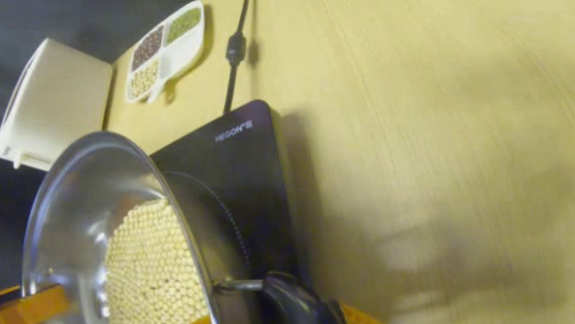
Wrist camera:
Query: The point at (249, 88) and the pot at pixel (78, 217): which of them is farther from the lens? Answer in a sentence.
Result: Between the point at (249, 88) and the pot at pixel (78, 217), the greater distance from the camera belongs to the point at (249, 88).
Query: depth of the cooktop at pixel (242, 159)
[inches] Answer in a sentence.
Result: Relative to the camera, the cooktop at pixel (242, 159) sits at a depth of 7.5 inches.
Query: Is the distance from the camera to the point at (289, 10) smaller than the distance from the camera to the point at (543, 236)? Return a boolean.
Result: false
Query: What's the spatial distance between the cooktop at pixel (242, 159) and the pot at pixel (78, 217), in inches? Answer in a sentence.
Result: The straight-line distance between the cooktop at pixel (242, 159) and the pot at pixel (78, 217) is 6.3 inches.
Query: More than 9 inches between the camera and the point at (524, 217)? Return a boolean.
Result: false
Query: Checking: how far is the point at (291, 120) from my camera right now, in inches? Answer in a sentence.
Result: The point at (291, 120) has a depth from the camera of 9.4 inches.
